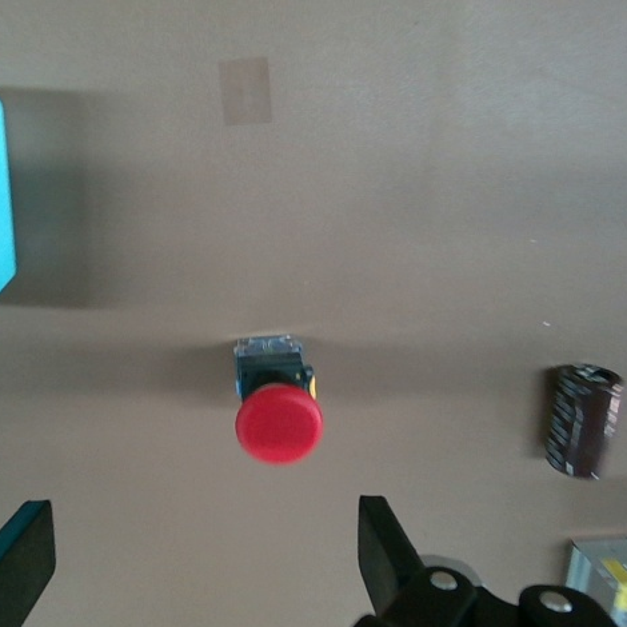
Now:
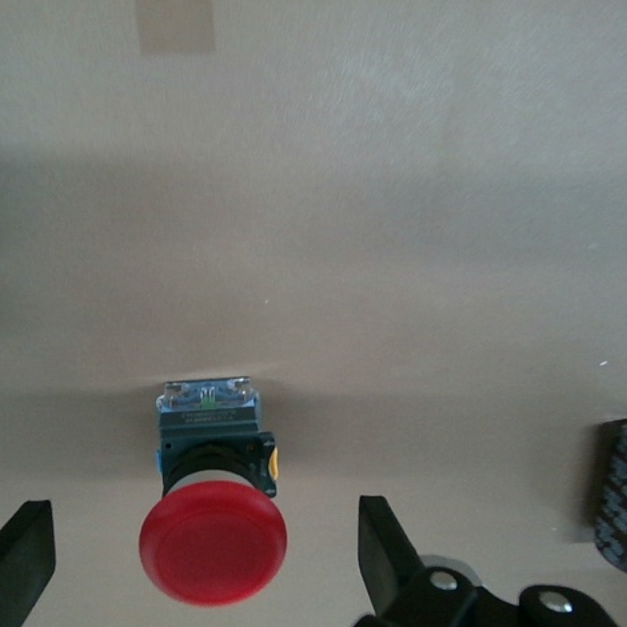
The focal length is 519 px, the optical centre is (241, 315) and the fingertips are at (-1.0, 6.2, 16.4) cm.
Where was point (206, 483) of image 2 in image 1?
[274, 388]
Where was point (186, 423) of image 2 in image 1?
[255, 361]
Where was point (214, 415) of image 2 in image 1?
[273, 357]
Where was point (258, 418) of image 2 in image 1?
[302, 358]
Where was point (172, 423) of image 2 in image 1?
[246, 362]
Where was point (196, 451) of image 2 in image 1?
[264, 376]
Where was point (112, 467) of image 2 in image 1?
[200, 398]
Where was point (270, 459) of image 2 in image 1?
[310, 384]
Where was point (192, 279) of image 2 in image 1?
[256, 268]
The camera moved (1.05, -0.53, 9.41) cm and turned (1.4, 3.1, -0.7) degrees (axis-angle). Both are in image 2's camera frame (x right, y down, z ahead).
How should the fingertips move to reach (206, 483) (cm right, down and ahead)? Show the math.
Match in image 1: (274, 388)
Lens distortion: small
With the camera's turn undone = (274, 388) rotated by (-1.4, -3.1, 0.7) degrees = (245, 401)
Parallax in y = 401 - 483 = -82 px
Pixels from centre = 401 - 315 = 86 px
Depth = (focal length * move down - pixels from centre * move ahead) / parallax = (519 * (-0.53) - 86 * 9.41) / (-82) = (-275.07 - 809.26) / (-82) = -1084.33 / (-82) = 13.2 cm
Right of the camera = (x - centre x) * depth / focal length = (206 - 241) * 13.2 / 519 = -0.9 cm
Down from the camera = (y - centre y) * depth / focal length = (483 - 315) * 13.2 / 519 = 4.3 cm
From the fingertips = (right, down, depth) - fingertips = (-0.9, 4.3, 13.2) - (-1.0, 6.2, 16.4) = (0.1, -1.9, -3.2) cm
If I closed now, would that point be between the fingertips? no
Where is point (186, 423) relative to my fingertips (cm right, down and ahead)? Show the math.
Match in image 1: (255, 361)
Lens distortion: small
With the camera's turn undone = (255, 361) rotated by (-1.4, -3.1, 0.7) degrees = (226, 374)
Parallax in y = 374 - 423 = -49 px
Pixels from centre = 374 - 315 = 59 px
Depth = (focal length * move down - pixels from centre * move ahead) / parallax = (519 * (-0.53) - 59 * 9.41) / (-49) = (-275.07 - 555.19) / (-49) = -830.26 / (-49) = 16.9 cm
Right of the camera = (x - centre x) * depth / focal length = (186 - 241) * 16.9 / 519 = -1.8 cm
Down from the camera = (y - centre y) * depth / focal length = (423 - 315) * 16.9 / 519 = 3.5 cm
From the fingertips = (right, down, depth) - fingertips = (-1.8, 3.5, 16.9) - (-1.0, 6.2, 16.4) = (-0.8, -2.7, 0.5) cm
If I closed now, would that point be between the fingertips? no
